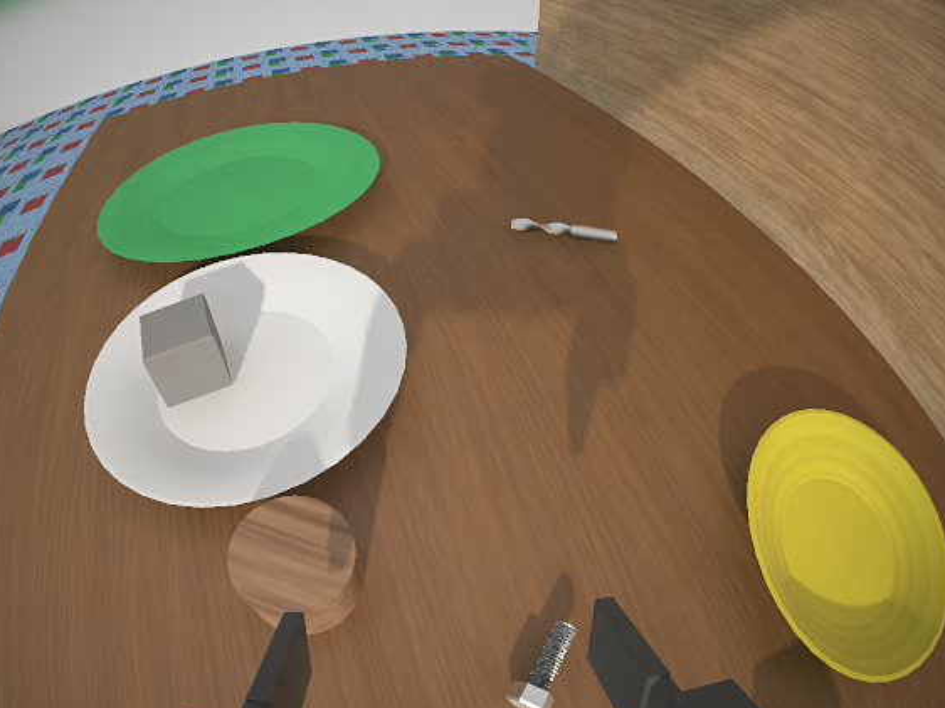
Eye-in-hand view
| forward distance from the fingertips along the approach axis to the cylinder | 45 millimetres. |
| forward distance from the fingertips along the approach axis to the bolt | 27 millimetres. |
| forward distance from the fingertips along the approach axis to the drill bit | 242 millimetres. |
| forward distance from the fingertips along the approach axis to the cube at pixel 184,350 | 110 millimetres. |
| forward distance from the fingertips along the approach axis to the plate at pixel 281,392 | 137 millimetres. |
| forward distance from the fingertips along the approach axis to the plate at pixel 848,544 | 57 millimetres. |
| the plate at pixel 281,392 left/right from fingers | 80 millimetres to the left. |
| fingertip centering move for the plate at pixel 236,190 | 166 millimetres to the left, 222 millimetres up. |
